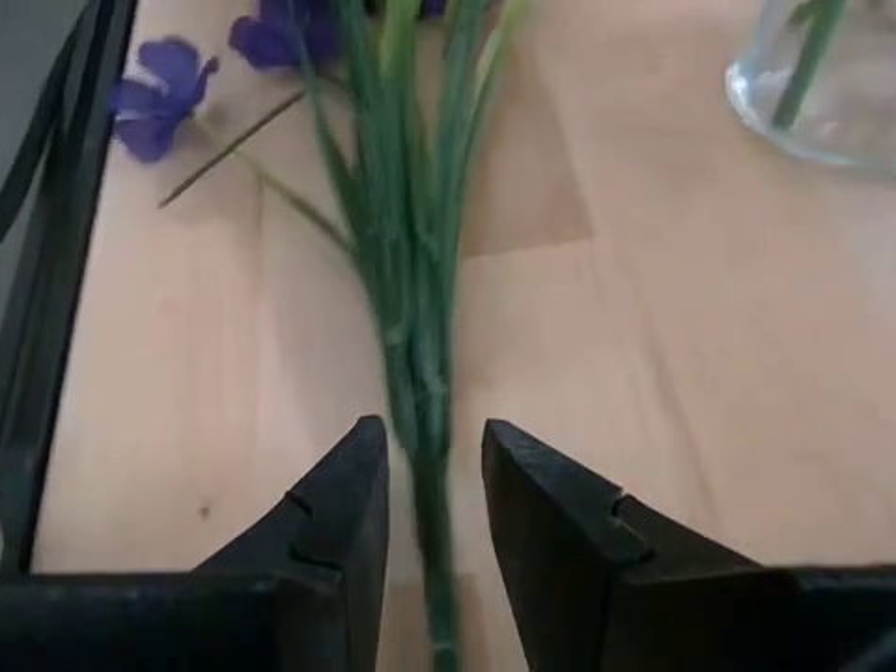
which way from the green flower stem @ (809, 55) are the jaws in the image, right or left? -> left
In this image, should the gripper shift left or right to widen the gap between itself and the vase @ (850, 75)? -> left
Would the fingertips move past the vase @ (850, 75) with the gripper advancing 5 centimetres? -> nope
